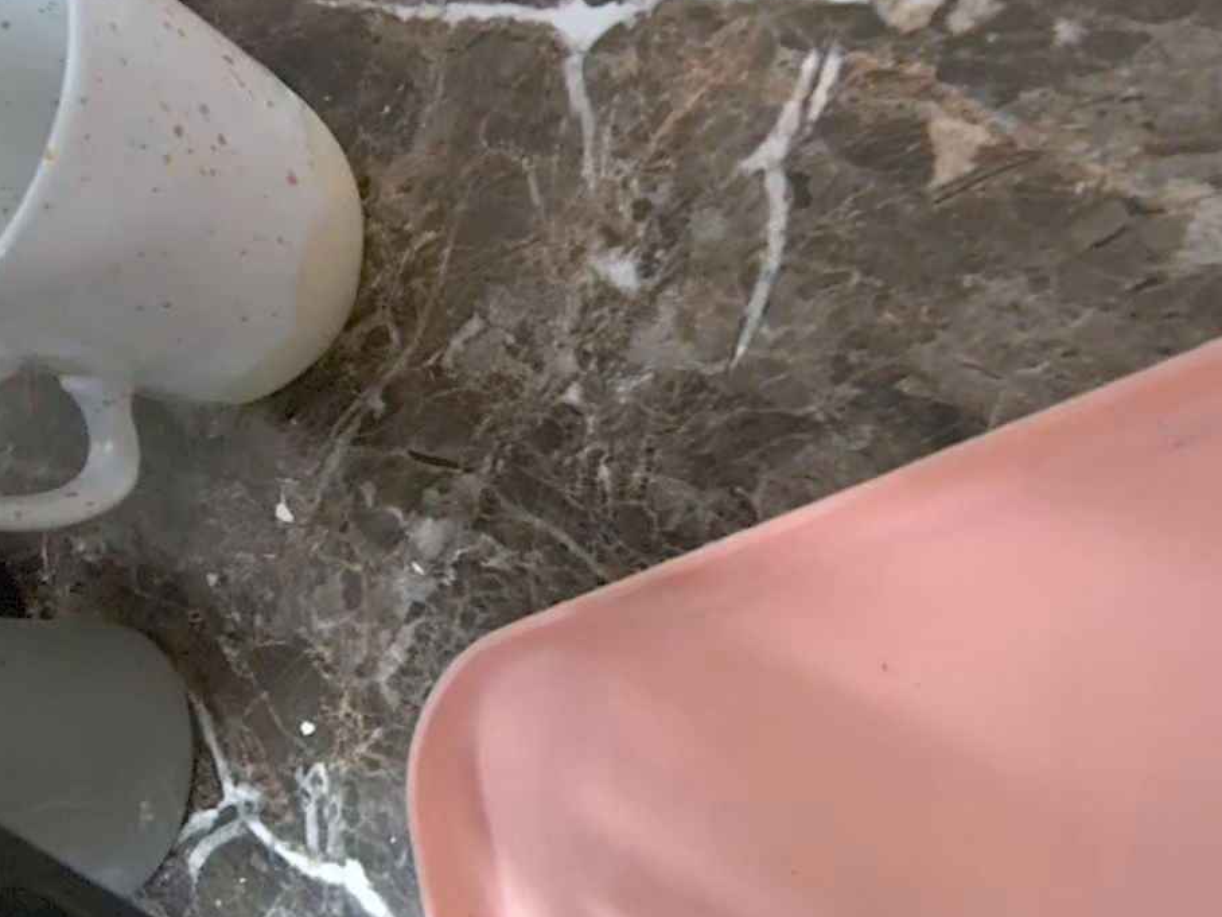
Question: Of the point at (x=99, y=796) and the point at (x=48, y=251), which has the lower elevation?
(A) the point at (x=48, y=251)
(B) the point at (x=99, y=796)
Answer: (B) the point at (x=99, y=796)

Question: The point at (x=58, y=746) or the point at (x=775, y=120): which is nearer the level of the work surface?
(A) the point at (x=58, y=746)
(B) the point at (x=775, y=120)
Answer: (B) the point at (x=775, y=120)

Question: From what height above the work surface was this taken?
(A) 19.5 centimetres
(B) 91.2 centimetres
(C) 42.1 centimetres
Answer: (A) 19.5 centimetres

